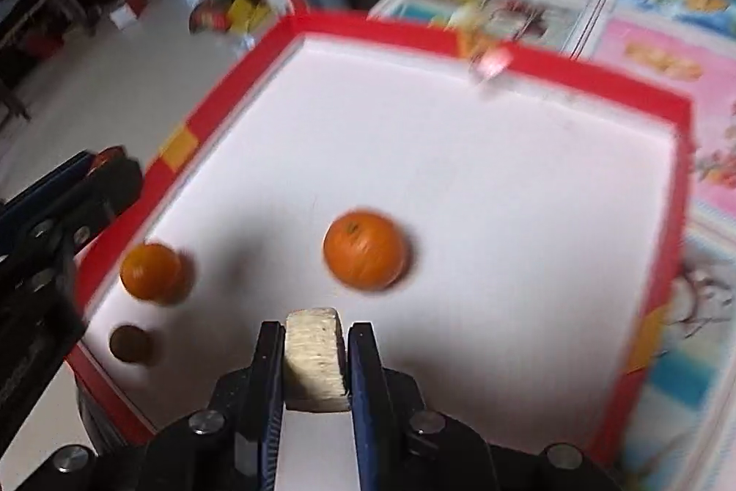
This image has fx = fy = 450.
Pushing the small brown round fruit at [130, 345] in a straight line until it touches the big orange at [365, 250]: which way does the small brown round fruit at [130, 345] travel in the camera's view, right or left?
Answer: right
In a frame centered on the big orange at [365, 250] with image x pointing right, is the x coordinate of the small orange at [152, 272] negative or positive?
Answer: negative
